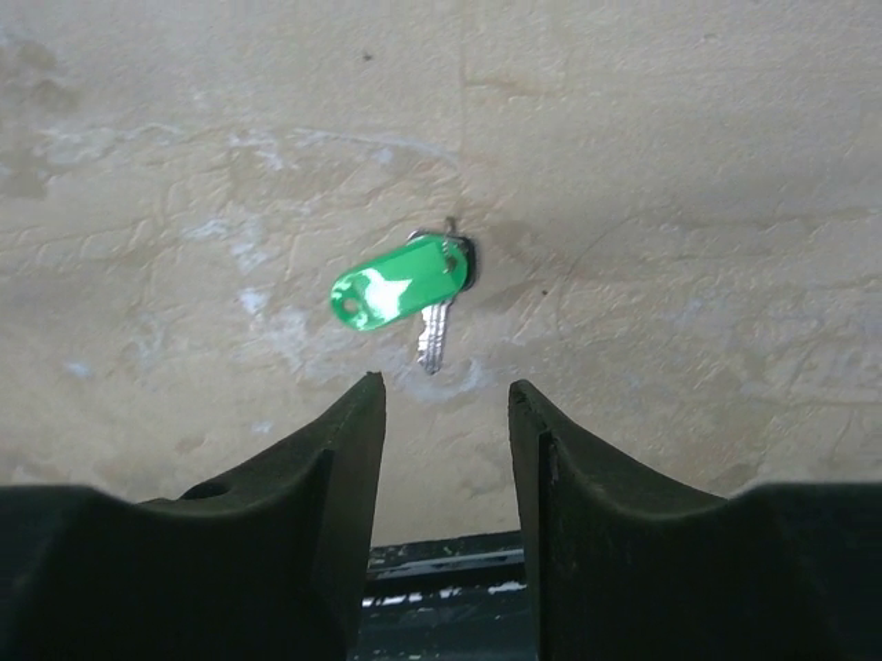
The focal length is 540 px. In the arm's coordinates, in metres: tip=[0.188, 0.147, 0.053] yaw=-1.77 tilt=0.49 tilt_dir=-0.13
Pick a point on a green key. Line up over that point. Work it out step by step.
Green key: at (418, 276)
Going straight down, the gripper lands at: (451, 331)
Offset right in the image ≈ -0.011 m
Offset up in the image ≈ 0.022 m
Image right, in the arm's axes = (cos(yaw), sin(yaw)) = (cos(-1.77), sin(-1.77)) = (-0.198, -0.980)
Image up, in the arm's axes = (-sin(yaw), cos(yaw)) = (0.980, -0.198)
Move = offset right * image right + offset up * image up = -0.011 * (-0.198, -0.980) + 0.022 * (0.980, -0.198) = (0.024, 0.006) m
New position = tip + move = (0.188, 0.147) + (0.024, 0.006) = (0.212, 0.153) m
Length of the move = sqrt(0.024^2 + 0.006^2) = 0.025 m
Lined up already (within 0.02 m)? 0.025 >= 0.02, so no
